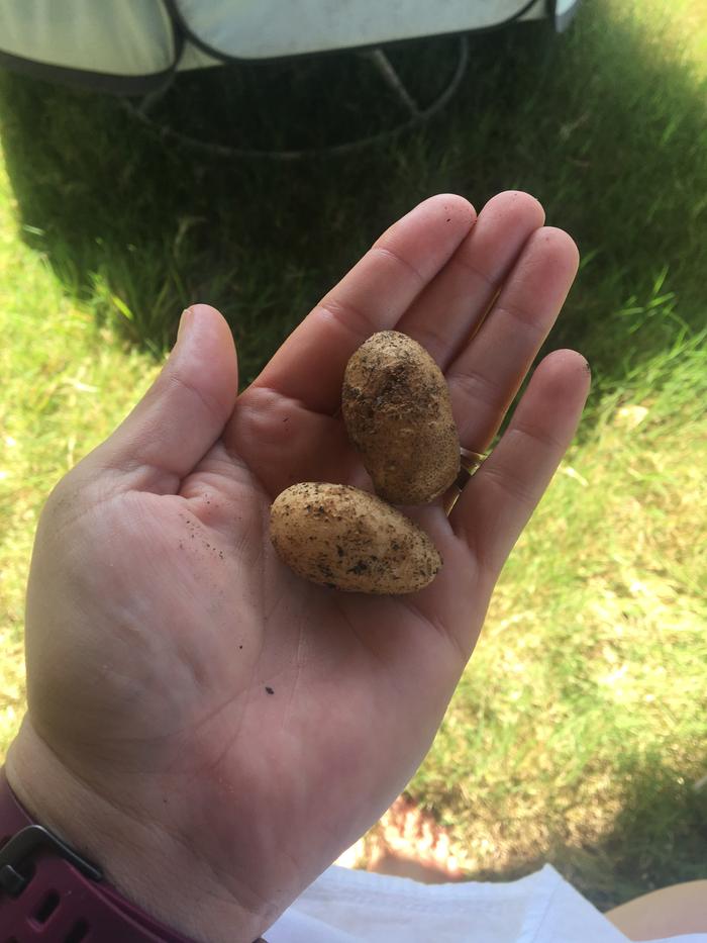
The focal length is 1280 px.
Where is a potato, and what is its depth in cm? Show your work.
Pixel: (400, 419)
Opposite edges: (378, 335), (424, 502)
Size in the image = sqrt((424 - 378)^2 + (502 - 335)^2) = 173 px
Real size ≈ 4.1 cm
Depth = focal length * real size / size in the image = 1280 * 4.1 / 173 = 30.3 cm
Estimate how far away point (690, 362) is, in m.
0.420
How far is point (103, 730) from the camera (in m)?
0.268
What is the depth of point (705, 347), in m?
0.425
